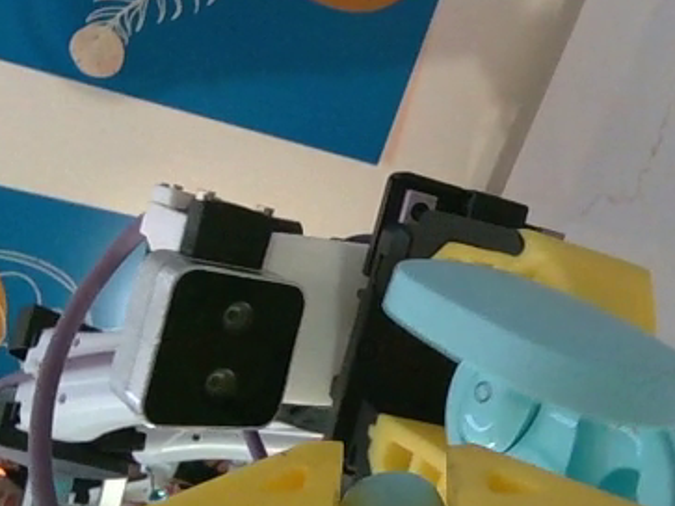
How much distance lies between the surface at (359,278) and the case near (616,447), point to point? about 11.3 centimeters
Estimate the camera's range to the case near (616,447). about 12.7 centimeters
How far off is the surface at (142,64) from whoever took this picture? about 71.6 centimeters
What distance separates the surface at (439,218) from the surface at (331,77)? about 59.3 centimeters
